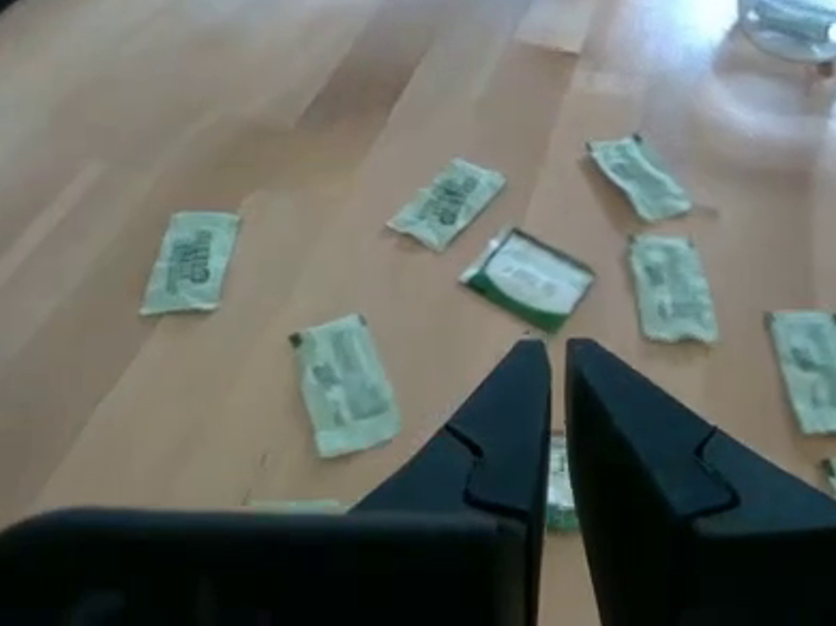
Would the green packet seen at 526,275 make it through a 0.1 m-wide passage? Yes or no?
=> Yes
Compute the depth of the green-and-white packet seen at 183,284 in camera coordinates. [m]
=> About 0.318 m.
